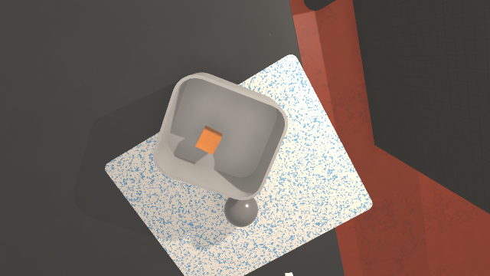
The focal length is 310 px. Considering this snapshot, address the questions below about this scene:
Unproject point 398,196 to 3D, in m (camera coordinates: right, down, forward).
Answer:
(0.643, 0.245, 1.280)

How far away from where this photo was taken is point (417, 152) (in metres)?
0.912

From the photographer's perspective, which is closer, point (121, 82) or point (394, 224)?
point (121, 82)

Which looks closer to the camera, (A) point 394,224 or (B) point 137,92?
(B) point 137,92

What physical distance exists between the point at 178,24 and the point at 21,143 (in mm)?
319

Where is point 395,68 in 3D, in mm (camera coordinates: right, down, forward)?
(449, -207, 912)

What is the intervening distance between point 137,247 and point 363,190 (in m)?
0.416

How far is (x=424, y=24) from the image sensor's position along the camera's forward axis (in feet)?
2.389

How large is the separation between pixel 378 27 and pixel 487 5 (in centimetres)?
42.6

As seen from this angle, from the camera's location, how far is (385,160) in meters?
1.238

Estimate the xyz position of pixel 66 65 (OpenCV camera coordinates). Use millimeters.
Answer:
(-273, -111, 469)

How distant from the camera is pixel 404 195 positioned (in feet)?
4.197

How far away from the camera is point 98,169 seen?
512 mm

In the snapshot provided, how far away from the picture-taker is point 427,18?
0.714 metres

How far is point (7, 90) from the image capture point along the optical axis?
18.72 inches

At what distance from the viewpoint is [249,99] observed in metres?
0.488

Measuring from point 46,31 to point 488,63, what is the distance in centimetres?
76.1

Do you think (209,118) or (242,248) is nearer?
(209,118)

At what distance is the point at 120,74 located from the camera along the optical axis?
18.72 inches

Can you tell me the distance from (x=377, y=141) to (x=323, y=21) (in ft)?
1.629

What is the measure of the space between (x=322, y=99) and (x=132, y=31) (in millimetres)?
848

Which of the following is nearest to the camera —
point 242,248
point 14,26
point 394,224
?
point 14,26

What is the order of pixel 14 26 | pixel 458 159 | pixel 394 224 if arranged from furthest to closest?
pixel 394 224 > pixel 458 159 > pixel 14 26
